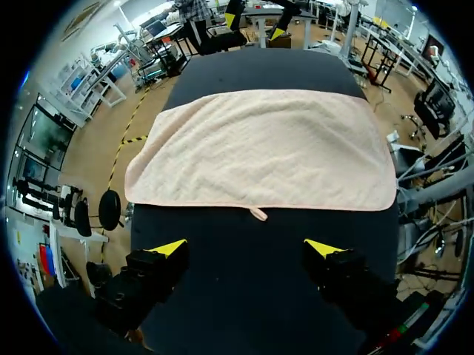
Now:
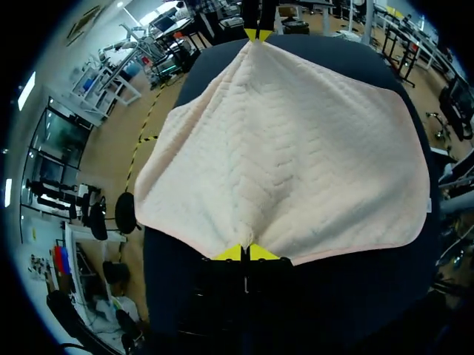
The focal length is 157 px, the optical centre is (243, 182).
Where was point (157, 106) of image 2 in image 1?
[140, 109]
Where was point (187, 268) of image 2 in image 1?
[171, 235]
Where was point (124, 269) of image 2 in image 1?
[107, 270]
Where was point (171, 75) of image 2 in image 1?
[156, 79]
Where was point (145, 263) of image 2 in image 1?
[134, 239]
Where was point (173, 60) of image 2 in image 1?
[160, 64]
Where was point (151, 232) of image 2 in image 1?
[141, 209]
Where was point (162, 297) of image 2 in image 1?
hidden
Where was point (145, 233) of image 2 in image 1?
[136, 211]
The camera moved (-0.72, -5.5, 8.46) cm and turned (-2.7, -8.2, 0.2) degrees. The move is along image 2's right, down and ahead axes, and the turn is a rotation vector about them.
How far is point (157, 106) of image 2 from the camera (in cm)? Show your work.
In image 1: (140, 109)
Lens distortion: too large to triangulate
Depth ≈ 158.0 cm
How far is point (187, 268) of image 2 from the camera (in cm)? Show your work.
In image 1: (171, 235)
Lens distortion: too large to triangulate
Depth ≈ 24.6 cm
